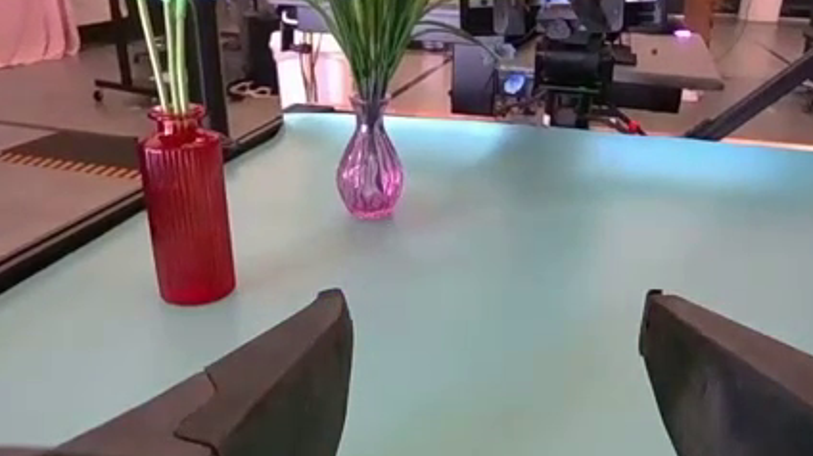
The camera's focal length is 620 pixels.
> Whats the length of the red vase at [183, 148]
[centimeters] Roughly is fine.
~13 cm.
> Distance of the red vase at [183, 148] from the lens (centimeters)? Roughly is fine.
~39 cm.
